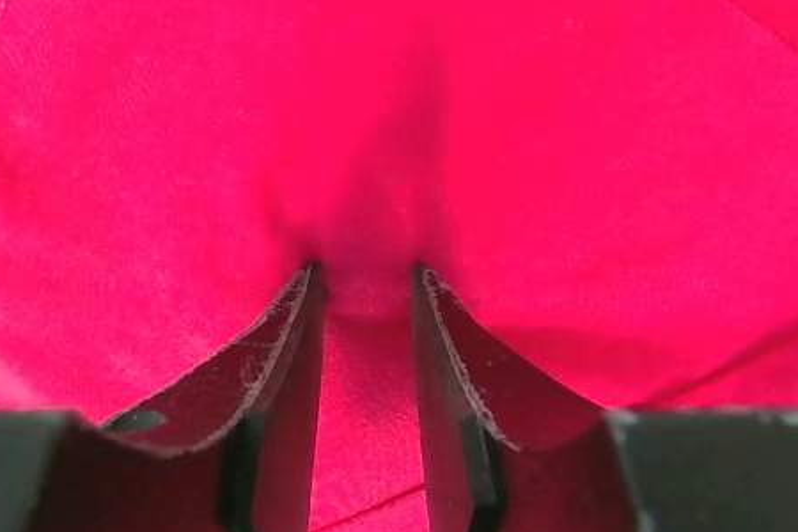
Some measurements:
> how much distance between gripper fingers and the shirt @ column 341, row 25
54 millimeters
